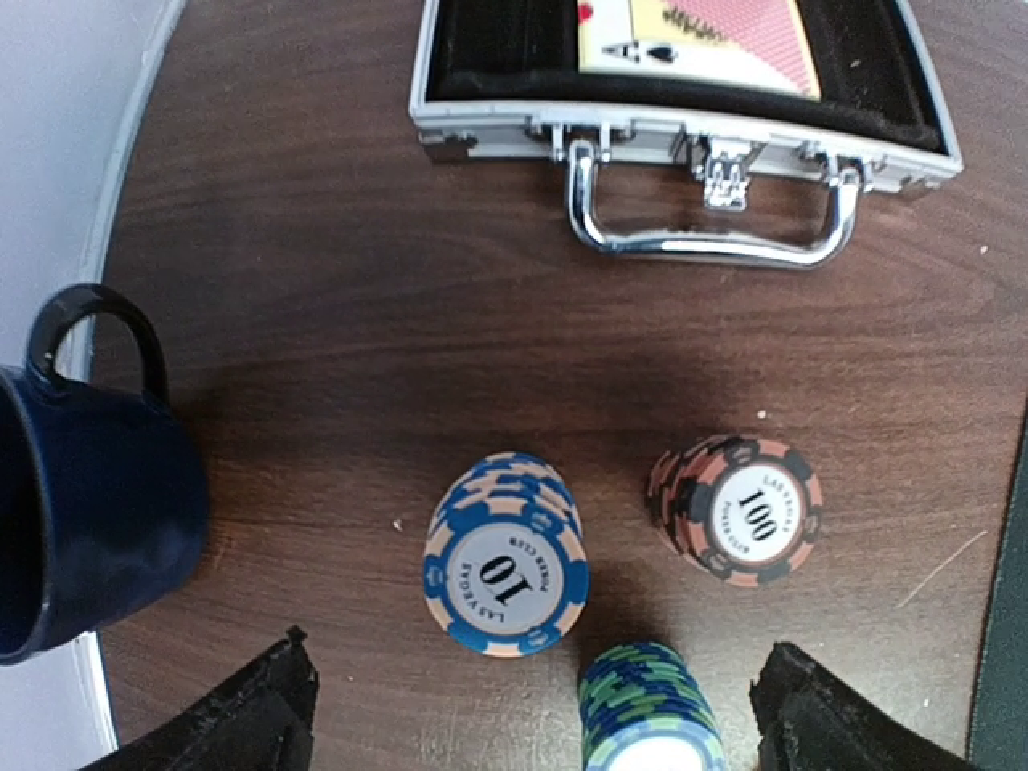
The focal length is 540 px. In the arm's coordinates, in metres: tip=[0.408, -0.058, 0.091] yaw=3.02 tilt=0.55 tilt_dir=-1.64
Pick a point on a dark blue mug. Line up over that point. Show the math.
Dark blue mug: at (105, 509)
Where the gripper would land: (537, 636)
Error right in the picture ≈ -0.120 m
Error up in the picture ≈ 0.025 m
Picture right, in the arm's axes = (cos(yaw), sin(yaw)) = (cos(3.02), sin(3.02)) = (-0.993, 0.121)
Picture up, in the arm's axes = (-sin(yaw), cos(yaw)) = (-0.121, -0.993)
Move = error right × picture right + error up × picture up = -0.120 × (-0.993, 0.121) + 0.025 × (-0.121, -0.993) = (0.116, -0.039) m
Target = tip + move = (0.408, -0.058) + (0.116, -0.039) = (0.524, -0.097) m
Length of the move = √(0.116² + (-0.039)²) = 0.122 m
Lined up before the move (within 0.02 m)? 0.122 ≥ 0.02, so no
